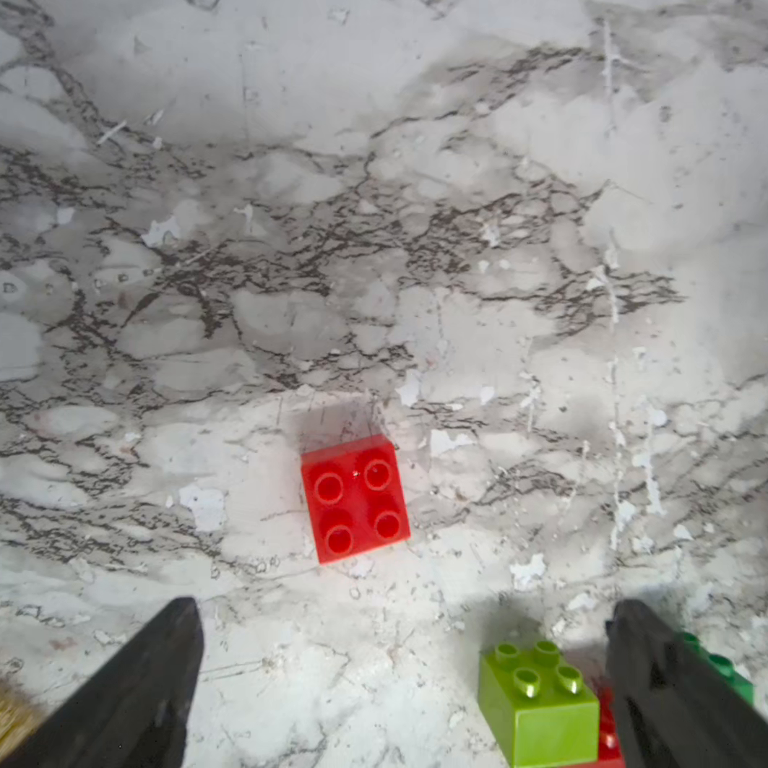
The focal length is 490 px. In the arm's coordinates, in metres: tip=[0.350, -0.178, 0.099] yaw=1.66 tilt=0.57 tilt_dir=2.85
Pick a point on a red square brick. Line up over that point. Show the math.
Red square brick: at (353, 500)
Going straight down, the gripper lands at: (354, 520)
Error right in the image ≈ 0.000 m
Error up in the image ≈ 0.006 m
Image right, in the arm's axes = (cos(yaw), sin(yaw)) = (cos(1.66), sin(1.66)) = (-0.089, 0.996)
Image up, in the arm's axes = (-sin(yaw), cos(yaw)) = (-0.996, -0.089)
Move = error right * image right + error up * image up = 0.000 * (-0.089, 0.996) + 0.006 * (-0.996, -0.089) = (-0.006, -0.001) m
Target = tip + move = (0.350, -0.178) + (-0.006, -0.001) = (0.344, -0.179) m
Distance to move = sqrt((-0.006)^2 + (-0.001)^2) = 0.006 m
Already lined up (within 0.02 m)? 0.006 < 0.02, so yes
